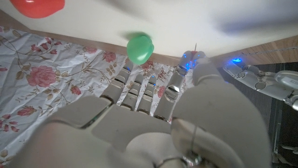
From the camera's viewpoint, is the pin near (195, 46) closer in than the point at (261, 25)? no
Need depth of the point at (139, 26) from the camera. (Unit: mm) approx. 240 mm
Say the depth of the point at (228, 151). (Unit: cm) approx. 4.1 cm
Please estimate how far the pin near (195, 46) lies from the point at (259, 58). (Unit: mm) approx. 325 mm
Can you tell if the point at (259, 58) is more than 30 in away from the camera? no
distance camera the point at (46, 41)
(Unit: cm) approx. 41.1 cm
